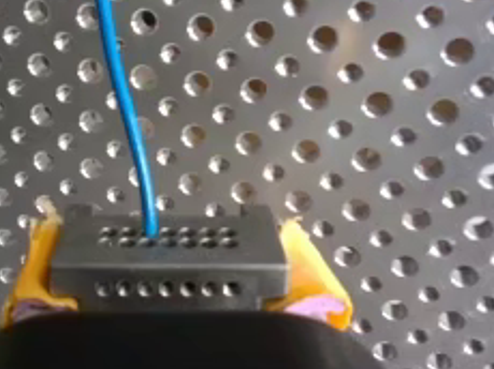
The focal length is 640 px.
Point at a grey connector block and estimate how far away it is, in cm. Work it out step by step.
Pixel: (209, 267)
Edges: (54, 258), (284, 258)
Apparent size = 284 - 54 = 230 px
Physical size ≈ 4.2 cm
Depth = focal length * physical size / apparent size = 640 * 4.2 / 230 = 11.7 cm
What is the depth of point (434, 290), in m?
0.240
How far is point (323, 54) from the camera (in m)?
0.211
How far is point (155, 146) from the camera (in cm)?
24.1
